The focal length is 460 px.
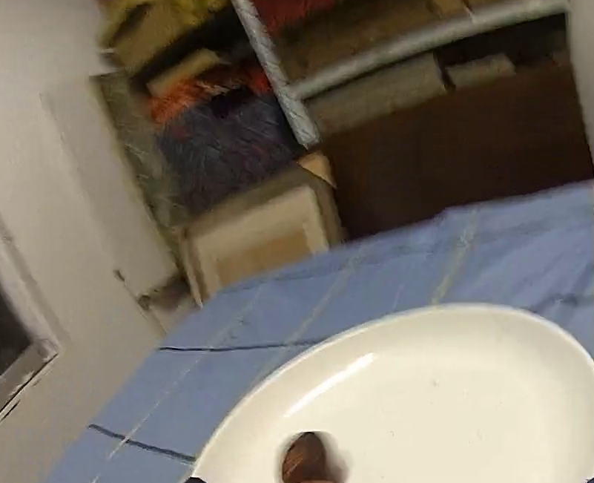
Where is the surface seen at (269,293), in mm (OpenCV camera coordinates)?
(-40, 74, 662)

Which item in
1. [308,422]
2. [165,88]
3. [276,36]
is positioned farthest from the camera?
[165,88]

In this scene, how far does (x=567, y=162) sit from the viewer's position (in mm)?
943

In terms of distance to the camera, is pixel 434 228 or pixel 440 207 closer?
pixel 434 228

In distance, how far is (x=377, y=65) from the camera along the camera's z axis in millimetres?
1147

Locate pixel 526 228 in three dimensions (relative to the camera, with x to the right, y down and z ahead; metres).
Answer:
(0.249, -0.023, 0.460)

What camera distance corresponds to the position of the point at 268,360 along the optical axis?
0.469 m

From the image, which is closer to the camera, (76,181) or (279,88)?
(279,88)

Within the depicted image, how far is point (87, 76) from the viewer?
1516mm

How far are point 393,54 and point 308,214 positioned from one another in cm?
50.2

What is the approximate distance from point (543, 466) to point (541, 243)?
0.287 m

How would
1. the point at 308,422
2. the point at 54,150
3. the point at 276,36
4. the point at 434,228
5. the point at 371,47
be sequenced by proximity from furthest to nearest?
1. the point at 54,150
2. the point at 276,36
3. the point at 371,47
4. the point at 434,228
5. the point at 308,422

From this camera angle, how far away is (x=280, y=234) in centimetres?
138.0

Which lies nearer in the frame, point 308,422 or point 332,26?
point 308,422

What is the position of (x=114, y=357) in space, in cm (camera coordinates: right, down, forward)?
(-62.3, 34.7, 141.1)

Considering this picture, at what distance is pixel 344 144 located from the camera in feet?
4.065

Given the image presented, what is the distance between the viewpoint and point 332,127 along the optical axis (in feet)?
4.280

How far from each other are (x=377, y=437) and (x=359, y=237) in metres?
1.036

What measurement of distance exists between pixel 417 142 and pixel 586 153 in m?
0.424

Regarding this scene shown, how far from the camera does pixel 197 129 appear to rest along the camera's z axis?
5.240 ft

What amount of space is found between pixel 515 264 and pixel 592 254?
0.078 meters

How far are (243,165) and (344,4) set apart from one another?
2.139ft

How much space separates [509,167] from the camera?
3.366 feet
